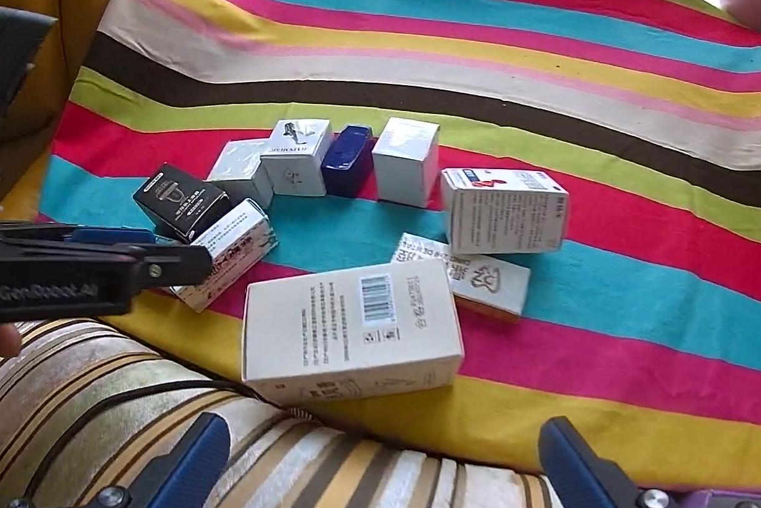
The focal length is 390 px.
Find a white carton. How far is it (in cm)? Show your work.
Position in the image: (370, 329)
Edges: (243, 348), (457, 319)
Size in the image = sqrt((457 - 243)**2 + (348 - 319)**2) = 216 px
Actual size ~ 9.5 cm
Distance = focal length * actual size / size in the image = 390 * 9.5 / 216 = 17.2 cm
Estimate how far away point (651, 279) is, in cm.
21.9
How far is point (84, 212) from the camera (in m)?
0.29
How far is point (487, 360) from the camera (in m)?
0.21
